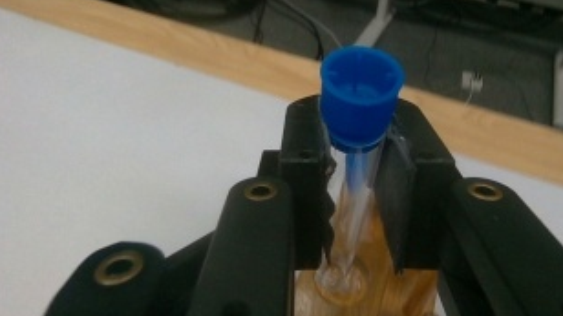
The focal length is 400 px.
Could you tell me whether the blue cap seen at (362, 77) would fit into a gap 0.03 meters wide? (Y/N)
Y
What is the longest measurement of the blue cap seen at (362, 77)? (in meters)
0.020 meters
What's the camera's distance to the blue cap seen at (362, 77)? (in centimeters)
8.1 centimeters
